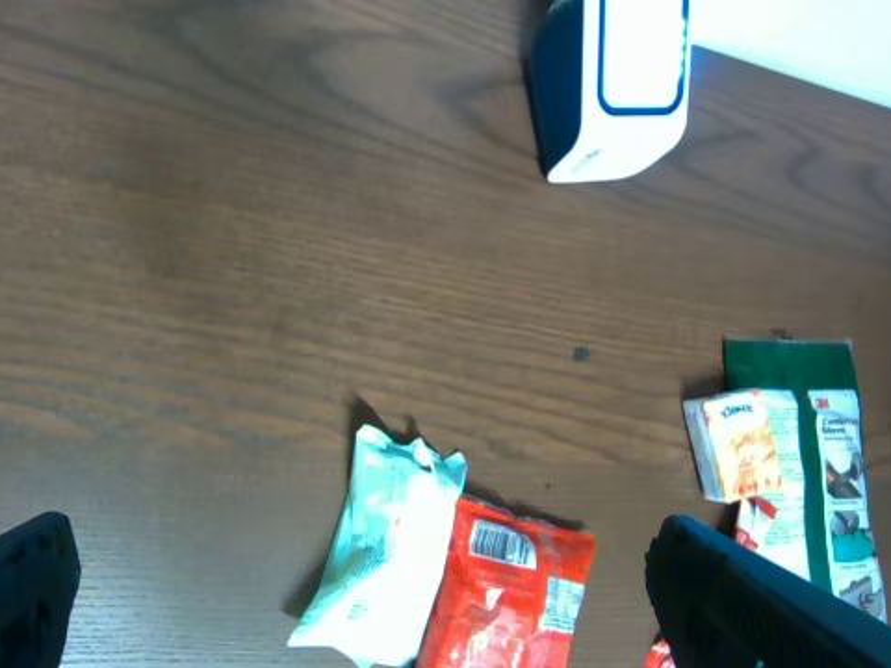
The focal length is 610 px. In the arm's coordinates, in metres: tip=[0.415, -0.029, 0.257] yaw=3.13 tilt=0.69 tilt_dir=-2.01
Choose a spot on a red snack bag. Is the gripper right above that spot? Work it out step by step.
Red snack bag: pixel (520, 559)
Spot straight below the gripper: (200, 462)
Offset right in the image ≈ 0.190 m
Offset up in the image ≈ -0.056 m
Image right, in the arm's axes = (cos(yaw), sin(yaw)) = (cos(3.13), sin(3.13)) = (-1.000, 0.012)
Image up, in the arm's axes = (-sin(yaw), cos(yaw)) = (-0.012, -1.000)
Move = offset right * image right + offset up * image up = 0.190 * (-1.000, 0.012) + (-0.056) * (-0.012, -1.000) = (-0.189, 0.058) m
Target = tip + move = (0.415, -0.029) + (-0.189, 0.058) = (0.226, 0.029) m
Length of the move = sqrt((-0.189)^2 + 0.058^2) = 0.198 m
Lined up (within 0.02 m)? 0.198 >= 0.02, so no
